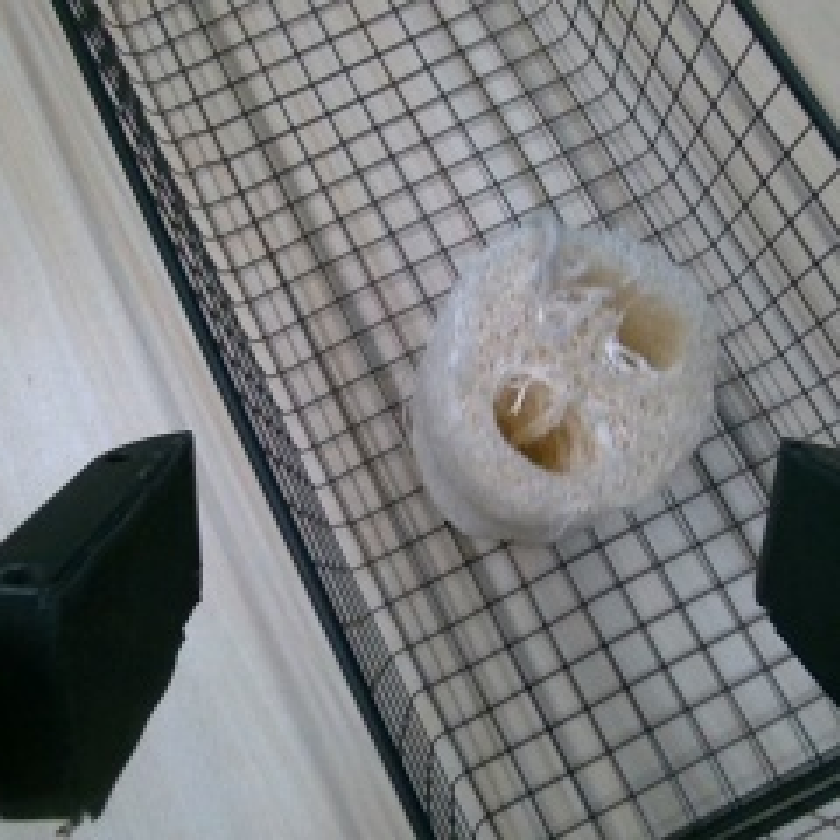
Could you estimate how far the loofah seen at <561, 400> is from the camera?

The camera sees the loofah seen at <561, 400> at a depth of 15.5 centimeters.

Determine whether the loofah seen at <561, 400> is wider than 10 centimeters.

no

